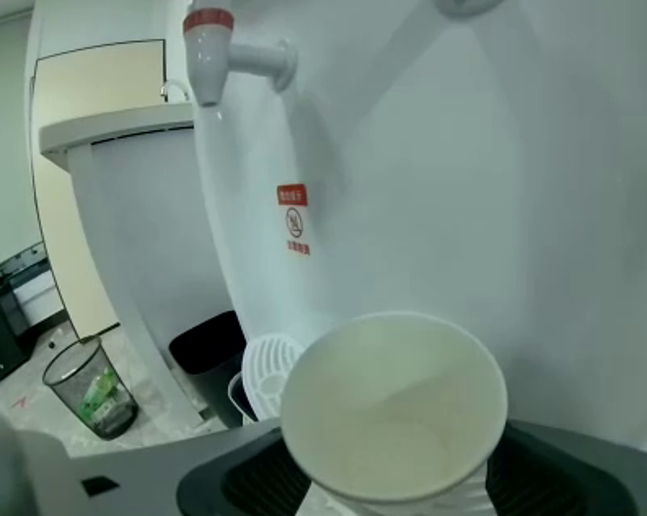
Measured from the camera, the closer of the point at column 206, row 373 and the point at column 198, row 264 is the point at column 206, row 373.
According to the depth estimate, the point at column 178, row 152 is 21.2 inches from the camera.
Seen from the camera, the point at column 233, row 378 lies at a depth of 18.1 inches.
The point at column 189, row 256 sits 22.3 inches from the camera.
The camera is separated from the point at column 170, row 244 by 21.1 inches.
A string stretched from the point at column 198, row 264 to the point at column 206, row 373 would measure 10.1 inches.
